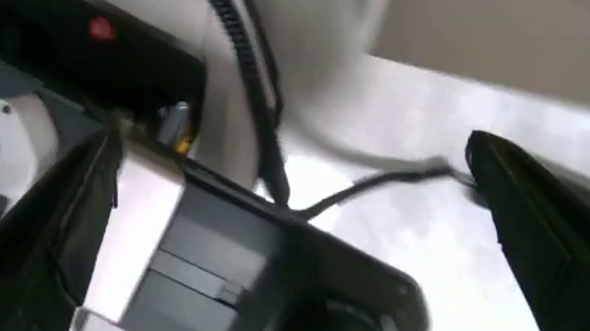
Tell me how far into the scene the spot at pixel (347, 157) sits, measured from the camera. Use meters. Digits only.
0.821

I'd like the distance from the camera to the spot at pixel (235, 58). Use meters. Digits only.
0.528

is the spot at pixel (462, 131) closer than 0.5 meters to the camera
No.

